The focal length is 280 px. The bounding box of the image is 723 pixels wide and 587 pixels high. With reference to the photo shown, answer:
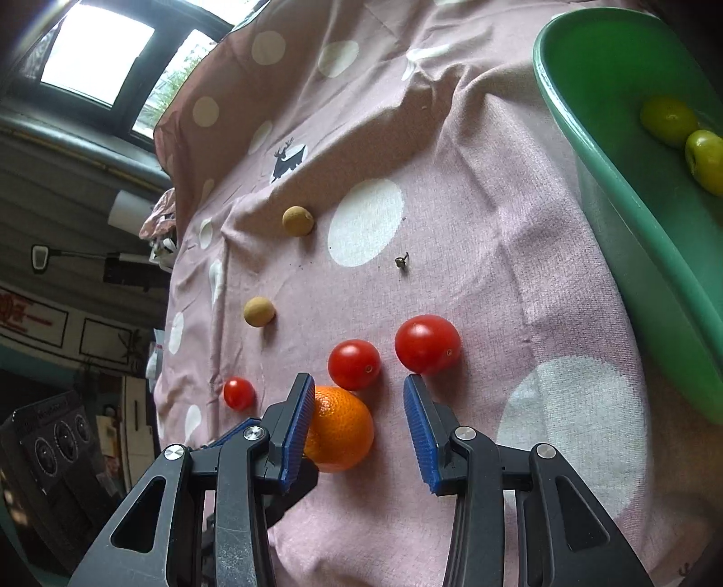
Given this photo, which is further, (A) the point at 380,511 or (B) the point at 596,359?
(A) the point at 380,511

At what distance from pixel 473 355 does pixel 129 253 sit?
1473 millimetres

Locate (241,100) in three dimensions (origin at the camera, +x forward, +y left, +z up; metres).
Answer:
(0.368, 0.219, 0.384)

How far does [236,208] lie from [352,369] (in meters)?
0.23

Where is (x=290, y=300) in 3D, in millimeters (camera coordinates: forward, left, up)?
(220, 56, 8)

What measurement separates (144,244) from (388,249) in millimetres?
1347

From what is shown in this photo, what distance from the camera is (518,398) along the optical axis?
9.2 cm

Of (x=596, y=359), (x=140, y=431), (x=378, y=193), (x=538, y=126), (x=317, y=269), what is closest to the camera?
(x=596, y=359)

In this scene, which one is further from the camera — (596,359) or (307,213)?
(307,213)

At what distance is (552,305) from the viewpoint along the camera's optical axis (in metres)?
0.08

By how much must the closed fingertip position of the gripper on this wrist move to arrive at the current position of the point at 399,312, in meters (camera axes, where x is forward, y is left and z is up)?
(0.024, -0.020, 0.035)

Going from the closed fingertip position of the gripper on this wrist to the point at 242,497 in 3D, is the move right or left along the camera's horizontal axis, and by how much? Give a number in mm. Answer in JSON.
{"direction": "left", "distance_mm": 30}

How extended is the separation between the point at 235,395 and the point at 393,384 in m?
0.14

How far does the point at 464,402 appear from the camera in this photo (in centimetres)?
11.4

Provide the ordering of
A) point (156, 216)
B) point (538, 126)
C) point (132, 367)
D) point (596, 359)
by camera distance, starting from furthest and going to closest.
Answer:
point (132, 367) → point (156, 216) → point (538, 126) → point (596, 359)

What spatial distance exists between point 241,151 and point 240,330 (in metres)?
0.38

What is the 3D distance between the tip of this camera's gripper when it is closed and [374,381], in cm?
2.3

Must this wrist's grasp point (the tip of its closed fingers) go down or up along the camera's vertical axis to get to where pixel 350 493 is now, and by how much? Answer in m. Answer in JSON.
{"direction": "down", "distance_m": 0.071}

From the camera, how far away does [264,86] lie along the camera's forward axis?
0.34 m

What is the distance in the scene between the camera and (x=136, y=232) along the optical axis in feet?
2.78

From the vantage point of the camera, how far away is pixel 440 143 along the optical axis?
0.15 m

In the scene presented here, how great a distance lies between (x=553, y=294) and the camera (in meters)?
0.08

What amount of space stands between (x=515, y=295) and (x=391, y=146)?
14.0 cm

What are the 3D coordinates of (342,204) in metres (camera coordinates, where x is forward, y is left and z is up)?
(0.208, 0.014, 0.083)

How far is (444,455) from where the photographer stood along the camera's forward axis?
2.79 inches

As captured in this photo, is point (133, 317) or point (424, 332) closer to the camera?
point (424, 332)

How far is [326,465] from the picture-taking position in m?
0.11
